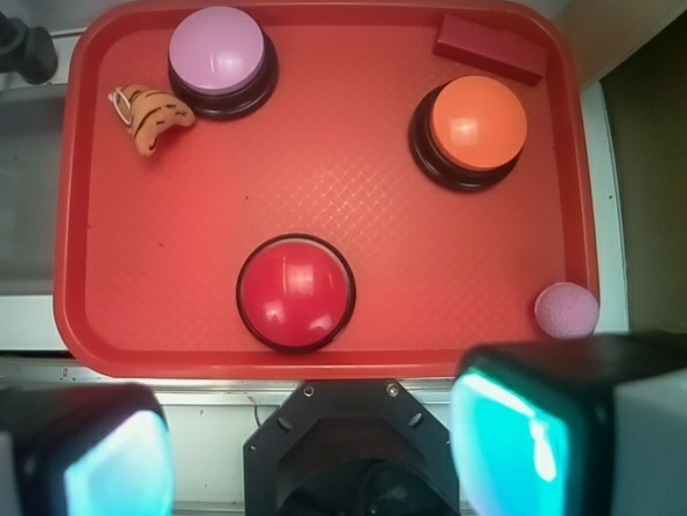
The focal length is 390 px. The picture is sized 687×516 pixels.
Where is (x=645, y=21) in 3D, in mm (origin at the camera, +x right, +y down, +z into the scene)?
(213, -166, 253)

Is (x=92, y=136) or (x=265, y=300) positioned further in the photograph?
(x=92, y=136)

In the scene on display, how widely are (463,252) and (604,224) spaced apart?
0.125 metres

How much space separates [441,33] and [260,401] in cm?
31.8

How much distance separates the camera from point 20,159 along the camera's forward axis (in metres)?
0.277

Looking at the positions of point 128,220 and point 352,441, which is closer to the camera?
point 352,441

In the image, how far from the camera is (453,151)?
0.902 feet

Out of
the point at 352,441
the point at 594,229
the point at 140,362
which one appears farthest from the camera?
the point at 594,229

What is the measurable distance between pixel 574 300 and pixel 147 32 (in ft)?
1.291

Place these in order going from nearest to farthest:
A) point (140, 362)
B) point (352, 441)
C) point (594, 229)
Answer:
1. point (352, 441)
2. point (140, 362)
3. point (594, 229)

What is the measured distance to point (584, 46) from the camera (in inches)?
12.16

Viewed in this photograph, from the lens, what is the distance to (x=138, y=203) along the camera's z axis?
281 millimetres

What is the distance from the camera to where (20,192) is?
27.4 centimetres

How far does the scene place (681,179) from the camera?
27.2 cm

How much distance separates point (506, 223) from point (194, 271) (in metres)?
0.243

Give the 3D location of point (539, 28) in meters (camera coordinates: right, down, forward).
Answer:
(0.166, -0.193, 0.320)

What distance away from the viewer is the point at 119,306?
0.893ft

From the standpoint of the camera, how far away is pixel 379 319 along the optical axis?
0.289 m

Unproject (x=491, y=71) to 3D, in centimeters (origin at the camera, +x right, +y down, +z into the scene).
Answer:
(12.3, -15.4, 32.1)

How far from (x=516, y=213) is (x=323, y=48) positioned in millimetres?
202

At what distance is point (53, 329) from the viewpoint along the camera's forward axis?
267 millimetres

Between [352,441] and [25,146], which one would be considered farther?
[25,146]

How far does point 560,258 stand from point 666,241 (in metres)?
0.078
